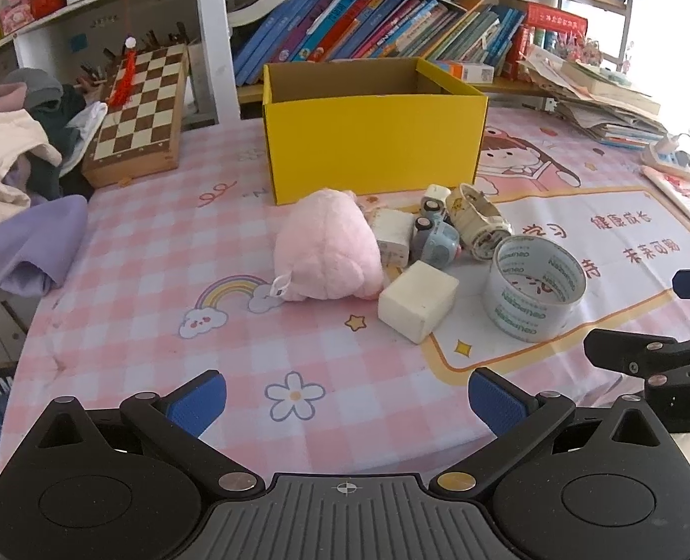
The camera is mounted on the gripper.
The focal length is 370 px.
The point at [473, 11] is more remote from the camera than the point at [592, 218] by 20.8 cm.
In this image, the point at [250, 87] is behind the point at [471, 155] by roughly 23.6 cm.
The depth at the point at [188, 488] is 5.5 cm.
Of the two, the point at [223, 442] and the point at [532, 336], the farther is the point at [532, 336].
